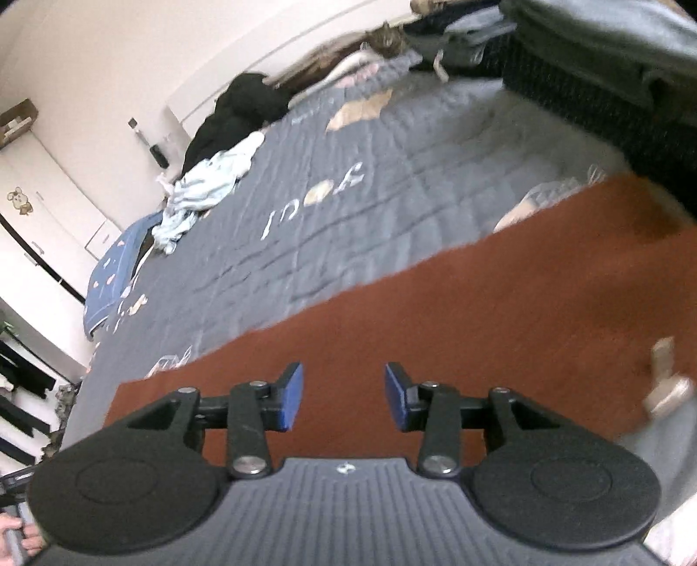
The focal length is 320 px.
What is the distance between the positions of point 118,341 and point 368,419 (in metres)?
0.701

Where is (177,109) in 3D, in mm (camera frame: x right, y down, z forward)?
(-995, -1093, 1510)

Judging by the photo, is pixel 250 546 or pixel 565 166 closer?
pixel 250 546

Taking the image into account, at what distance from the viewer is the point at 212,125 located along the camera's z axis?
1.328 m

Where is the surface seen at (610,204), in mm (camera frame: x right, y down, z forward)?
(218, -73, 193)

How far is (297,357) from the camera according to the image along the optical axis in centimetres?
27.8

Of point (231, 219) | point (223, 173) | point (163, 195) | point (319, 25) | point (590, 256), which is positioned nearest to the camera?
point (590, 256)

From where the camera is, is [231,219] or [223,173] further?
[223,173]

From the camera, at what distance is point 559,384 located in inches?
5.92

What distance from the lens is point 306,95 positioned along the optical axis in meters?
1.224

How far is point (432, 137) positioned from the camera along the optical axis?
451mm

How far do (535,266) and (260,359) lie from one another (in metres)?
0.251

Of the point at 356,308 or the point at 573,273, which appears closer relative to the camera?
the point at 573,273

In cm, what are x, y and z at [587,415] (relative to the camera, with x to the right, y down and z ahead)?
(13.2, 6.7, 13.1)

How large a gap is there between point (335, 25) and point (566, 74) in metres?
1.492

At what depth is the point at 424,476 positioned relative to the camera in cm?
5.3

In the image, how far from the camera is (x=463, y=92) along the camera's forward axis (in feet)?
1.648

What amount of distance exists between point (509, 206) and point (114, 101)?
2.349 meters

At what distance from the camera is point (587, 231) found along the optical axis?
0.195 meters

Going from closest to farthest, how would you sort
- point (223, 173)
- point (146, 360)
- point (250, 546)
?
point (250, 546)
point (146, 360)
point (223, 173)

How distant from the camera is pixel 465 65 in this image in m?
0.521

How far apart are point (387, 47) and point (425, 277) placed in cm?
133.8

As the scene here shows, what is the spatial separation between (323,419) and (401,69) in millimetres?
1035
